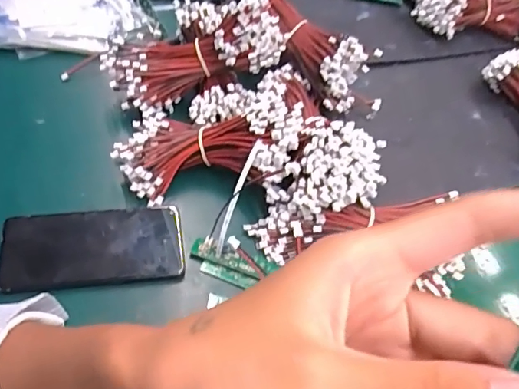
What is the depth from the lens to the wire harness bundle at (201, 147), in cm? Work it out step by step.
Edges: (130, 187), (268, 133)
Physical span across the line of sight ~ 14.2 cm
Apparent span = sqrt((268 - 130)**2 + (187 - 133)**2) = 148 px
Focal length ~ 450 px
Distance = focal length * physical span / apparent span = 450 * 14.2 / 148 = 43.2 cm
